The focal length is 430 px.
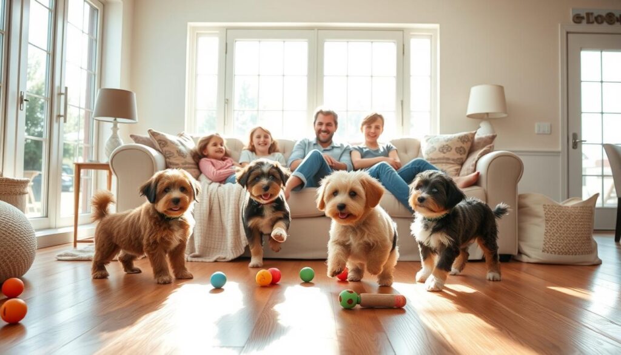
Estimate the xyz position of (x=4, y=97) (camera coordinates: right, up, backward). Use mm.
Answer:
(-2493, 652, -3512)

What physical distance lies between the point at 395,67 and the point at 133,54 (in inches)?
131

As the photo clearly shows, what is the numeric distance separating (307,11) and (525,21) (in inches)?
109

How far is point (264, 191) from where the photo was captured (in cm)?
271

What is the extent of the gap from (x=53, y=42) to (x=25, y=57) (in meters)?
0.55

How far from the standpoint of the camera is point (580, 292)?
2271 mm

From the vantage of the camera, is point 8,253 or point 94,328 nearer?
point 94,328

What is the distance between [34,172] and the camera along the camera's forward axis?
3.99 m

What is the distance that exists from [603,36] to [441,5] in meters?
2.25

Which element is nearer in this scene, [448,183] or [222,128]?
[448,183]

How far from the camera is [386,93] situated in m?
5.54

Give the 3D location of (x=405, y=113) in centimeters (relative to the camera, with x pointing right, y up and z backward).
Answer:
(120, 81, -546)

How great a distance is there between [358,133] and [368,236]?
3.54m

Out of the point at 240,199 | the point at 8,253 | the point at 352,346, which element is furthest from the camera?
the point at 240,199

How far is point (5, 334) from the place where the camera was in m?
1.47

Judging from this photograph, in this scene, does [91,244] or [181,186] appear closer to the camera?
[181,186]

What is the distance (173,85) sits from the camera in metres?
5.42

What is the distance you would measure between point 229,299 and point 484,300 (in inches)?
47.9

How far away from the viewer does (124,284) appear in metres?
2.34

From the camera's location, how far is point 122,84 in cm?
521

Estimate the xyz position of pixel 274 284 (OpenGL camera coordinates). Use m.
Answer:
(-0.20, -0.59, -2.39)

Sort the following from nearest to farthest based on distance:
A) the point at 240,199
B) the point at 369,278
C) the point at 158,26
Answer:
the point at 369,278, the point at 240,199, the point at 158,26

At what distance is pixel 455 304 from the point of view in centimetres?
197
